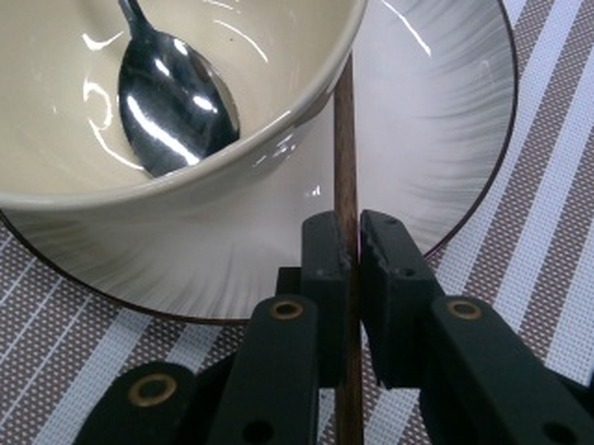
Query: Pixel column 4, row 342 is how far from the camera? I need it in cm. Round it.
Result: 14cm.
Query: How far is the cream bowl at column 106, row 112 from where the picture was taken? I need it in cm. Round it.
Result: 15cm.
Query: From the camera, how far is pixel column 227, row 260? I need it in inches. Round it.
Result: 5in.
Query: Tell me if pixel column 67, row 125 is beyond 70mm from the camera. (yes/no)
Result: Yes.
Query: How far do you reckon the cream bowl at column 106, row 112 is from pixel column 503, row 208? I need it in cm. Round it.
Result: 15cm.
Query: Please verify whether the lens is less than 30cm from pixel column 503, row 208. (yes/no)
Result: Yes.
